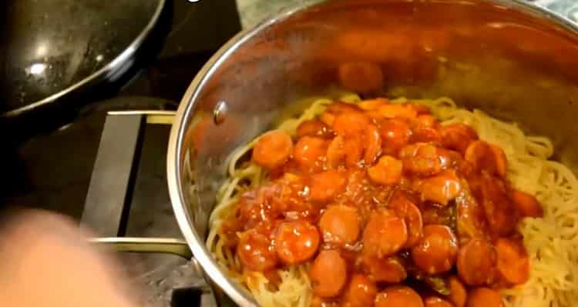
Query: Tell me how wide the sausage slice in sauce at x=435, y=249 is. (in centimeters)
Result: ~3 cm
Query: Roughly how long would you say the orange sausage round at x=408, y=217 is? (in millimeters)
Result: ~29 mm
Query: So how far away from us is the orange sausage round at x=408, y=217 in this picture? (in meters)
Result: ~0.59 m
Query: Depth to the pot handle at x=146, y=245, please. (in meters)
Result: ~0.54 m
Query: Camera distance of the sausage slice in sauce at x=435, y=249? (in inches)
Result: ~23 in
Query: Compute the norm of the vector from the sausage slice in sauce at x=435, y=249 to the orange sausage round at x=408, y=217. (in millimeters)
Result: ~23 mm
